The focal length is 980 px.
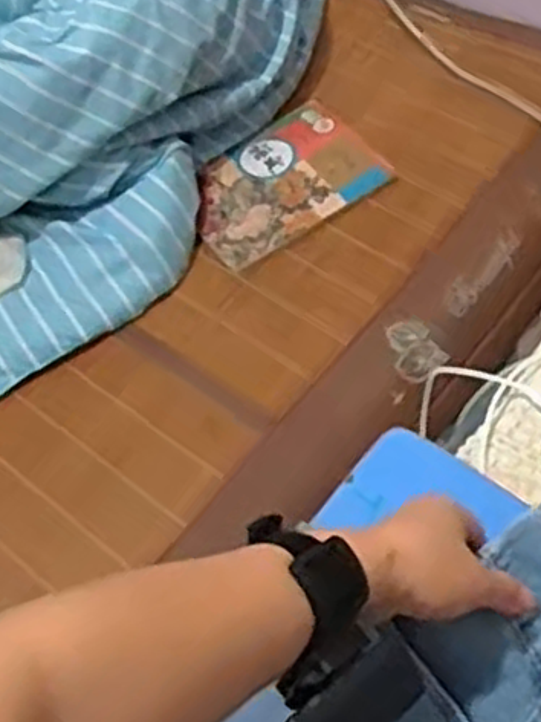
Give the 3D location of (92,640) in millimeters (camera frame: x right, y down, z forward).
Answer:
(-65, 100, 375)

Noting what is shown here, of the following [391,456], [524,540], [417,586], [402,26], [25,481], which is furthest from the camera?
[402,26]

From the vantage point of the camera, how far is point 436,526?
21.06 inches

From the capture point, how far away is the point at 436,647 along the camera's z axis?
1.845 ft

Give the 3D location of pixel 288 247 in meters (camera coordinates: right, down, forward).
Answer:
(0.022, -0.141, 1.199)

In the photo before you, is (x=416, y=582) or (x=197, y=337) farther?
(x=197, y=337)

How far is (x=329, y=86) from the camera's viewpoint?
1363mm

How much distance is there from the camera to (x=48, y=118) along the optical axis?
1069mm

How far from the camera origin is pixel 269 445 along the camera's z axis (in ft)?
3.61

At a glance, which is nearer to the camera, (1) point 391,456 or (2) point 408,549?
(2) point 408,549

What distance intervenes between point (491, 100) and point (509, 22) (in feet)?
0.60

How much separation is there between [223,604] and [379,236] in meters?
0.83

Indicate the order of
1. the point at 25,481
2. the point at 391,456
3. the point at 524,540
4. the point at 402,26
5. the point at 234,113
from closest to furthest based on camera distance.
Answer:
the point at 524,540, the point at 391,456, the point at 25,481, the point at 234,113, the point at 402,26

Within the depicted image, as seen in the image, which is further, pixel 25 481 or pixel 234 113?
pixel 234 113

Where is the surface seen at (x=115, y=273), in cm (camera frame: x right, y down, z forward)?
(-18.5, -10.6, 116.5)

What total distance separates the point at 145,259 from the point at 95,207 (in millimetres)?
91

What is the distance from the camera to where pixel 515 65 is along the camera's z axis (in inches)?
52.76

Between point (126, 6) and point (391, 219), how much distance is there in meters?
0.41

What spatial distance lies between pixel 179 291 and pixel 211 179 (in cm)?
17.1

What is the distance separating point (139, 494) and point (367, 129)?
56.6 cm

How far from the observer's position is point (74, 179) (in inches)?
45.20

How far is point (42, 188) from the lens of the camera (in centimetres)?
114.1

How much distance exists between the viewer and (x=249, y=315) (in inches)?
45.67
